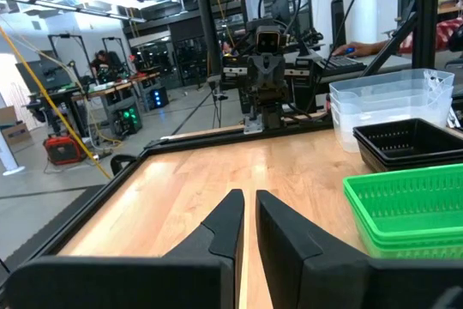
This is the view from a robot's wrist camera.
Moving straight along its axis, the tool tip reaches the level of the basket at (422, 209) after 19.6 cm.
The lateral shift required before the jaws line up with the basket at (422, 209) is 23.2 cm to the right.
